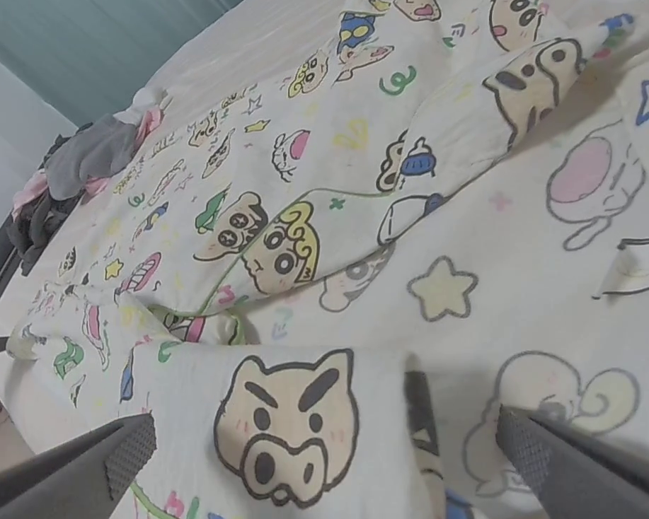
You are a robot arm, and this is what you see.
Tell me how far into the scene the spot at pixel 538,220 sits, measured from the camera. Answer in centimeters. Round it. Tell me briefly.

The camera is separated from the spot at pixel 538,220 by 11 centimeters.

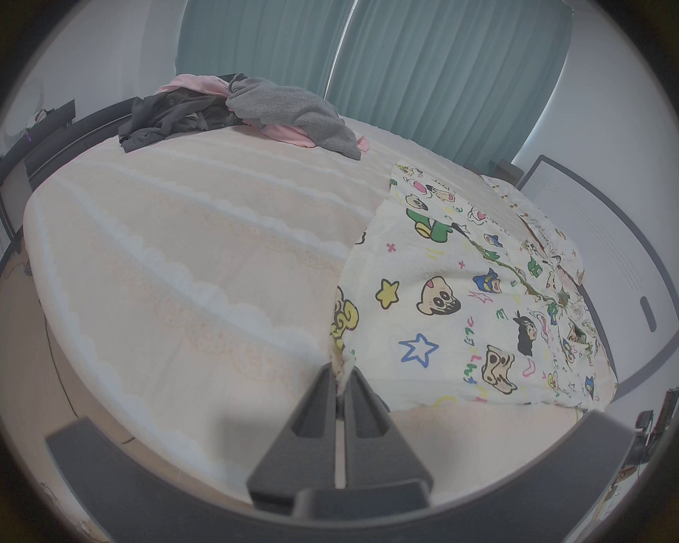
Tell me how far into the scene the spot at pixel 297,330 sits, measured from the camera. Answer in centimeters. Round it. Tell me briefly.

The camera is separated from the spot at pixel 297,330 by 10 centimeters.

